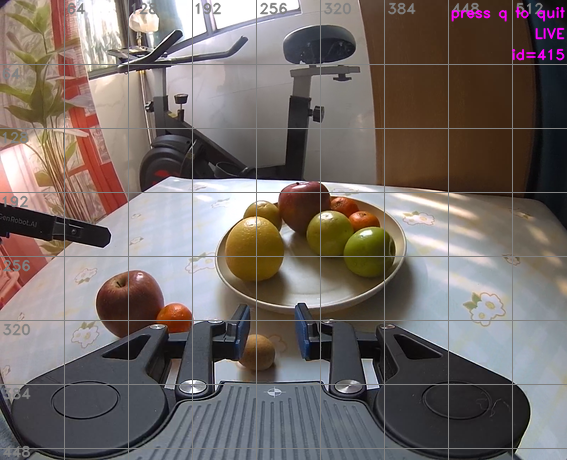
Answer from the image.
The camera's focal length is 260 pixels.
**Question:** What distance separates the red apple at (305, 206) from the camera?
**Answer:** approximately 281 millimeters

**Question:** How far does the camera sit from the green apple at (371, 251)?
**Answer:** approximately 211 millimeters

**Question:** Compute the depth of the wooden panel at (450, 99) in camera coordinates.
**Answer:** approximately 308 millimeters

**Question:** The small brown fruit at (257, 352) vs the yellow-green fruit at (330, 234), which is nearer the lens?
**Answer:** the small brown fruit

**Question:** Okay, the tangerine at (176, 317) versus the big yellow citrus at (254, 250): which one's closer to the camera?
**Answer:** the tangerine

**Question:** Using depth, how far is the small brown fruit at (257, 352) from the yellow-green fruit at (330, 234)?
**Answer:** approximately 134 millimeters

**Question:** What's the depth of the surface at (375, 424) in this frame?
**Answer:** approximately 43 millimeters

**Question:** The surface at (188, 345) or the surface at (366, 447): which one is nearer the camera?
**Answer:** the surface at (366, 447)

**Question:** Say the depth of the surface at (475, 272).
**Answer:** approximately 214 millimeters

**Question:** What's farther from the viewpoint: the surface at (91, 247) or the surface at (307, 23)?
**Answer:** the surface at (307, 23)

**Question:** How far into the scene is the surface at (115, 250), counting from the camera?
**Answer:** approximately 381 millimeters

